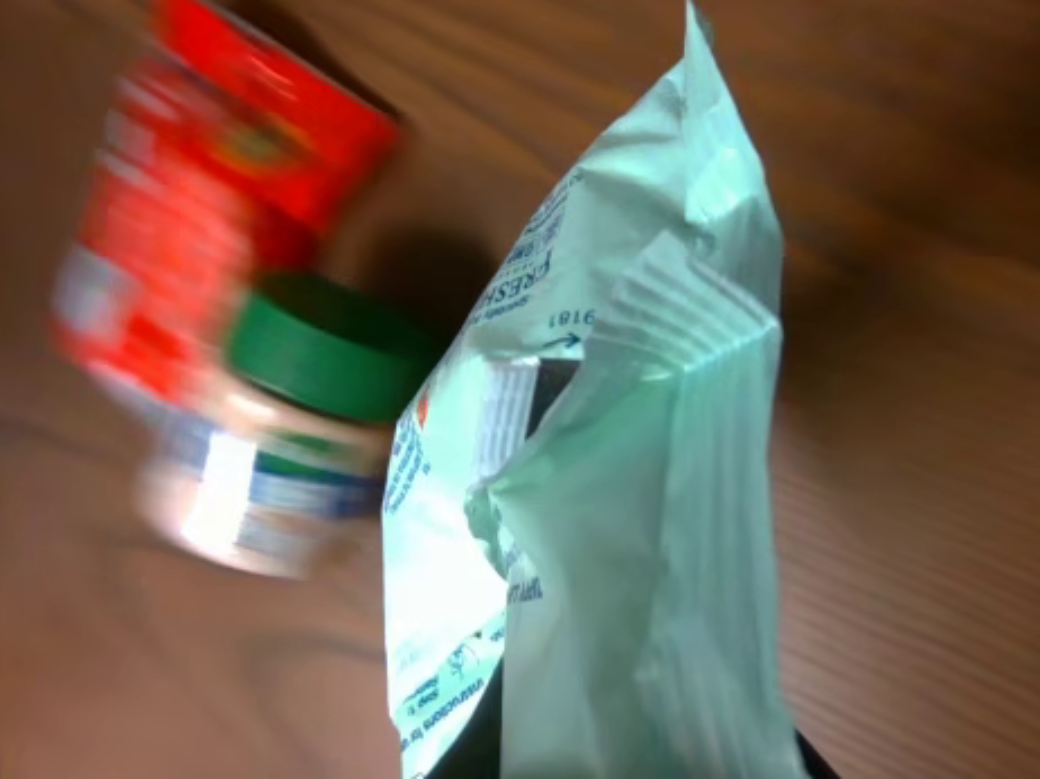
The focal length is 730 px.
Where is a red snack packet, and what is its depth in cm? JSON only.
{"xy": [244, 147], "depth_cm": 25.8}
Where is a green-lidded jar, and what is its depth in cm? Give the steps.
Pixel: (269, 467)
Edge pixels: (231, 564), (347, 290)
Span in the image = sqrt((347 - 231)^2 + (564 - 290)^2) = 298 px
Real span: about 9.5 cm
Distance from the camera = focal length * real span / span in the image = 730 * 9.5 / 298 = 23.3 cm
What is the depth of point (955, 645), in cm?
20.6
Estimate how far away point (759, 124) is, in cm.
22.3
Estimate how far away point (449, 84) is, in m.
0.260
